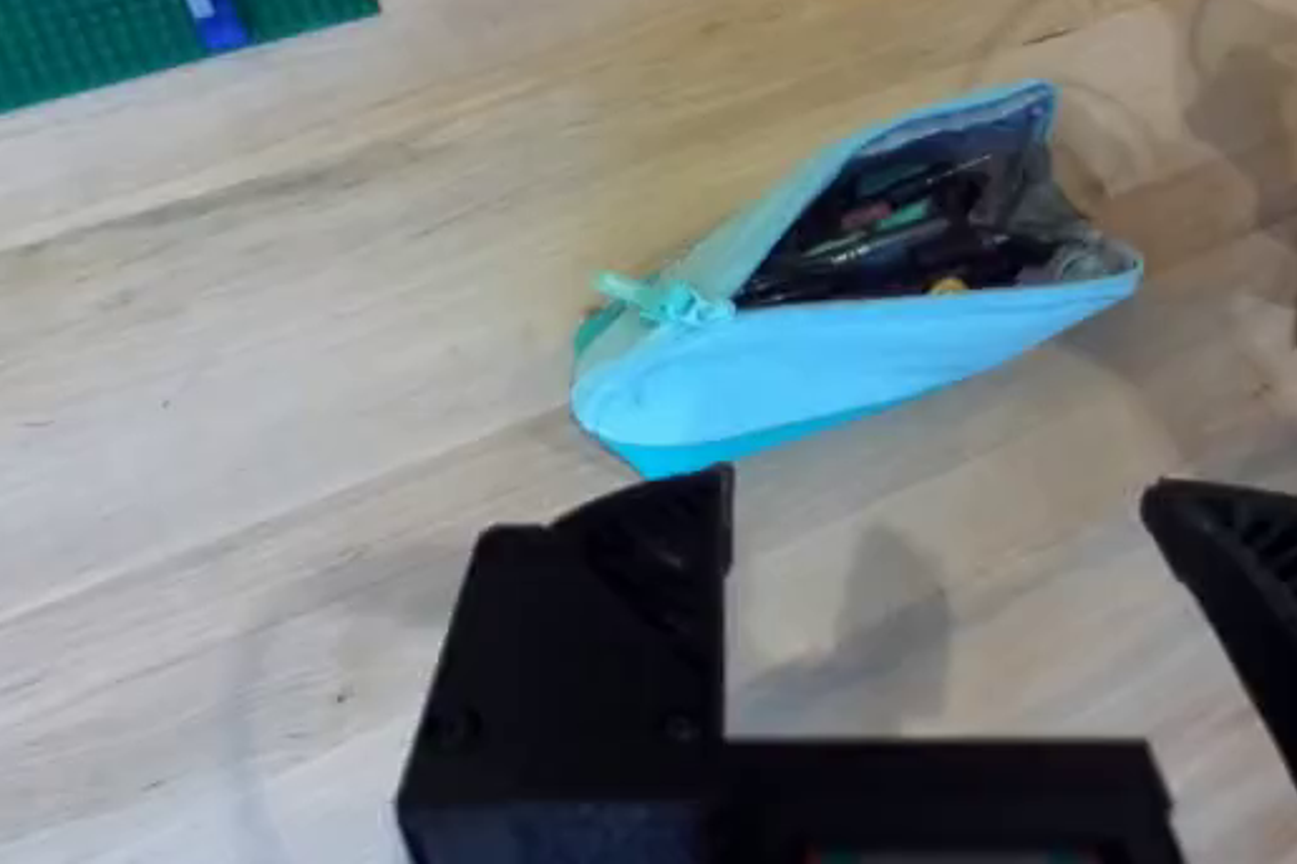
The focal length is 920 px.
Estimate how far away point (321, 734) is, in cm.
34.7
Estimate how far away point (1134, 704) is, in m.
0.412
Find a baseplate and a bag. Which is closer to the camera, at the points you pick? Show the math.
Baseplate: at (81, 28), depth ≈ 37.5 cm
Bag: at (708, 376), depth ≈ 33.8 cm
Compare the depths: 33.8 < 37.5
Answer: bag
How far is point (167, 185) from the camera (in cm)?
37.5
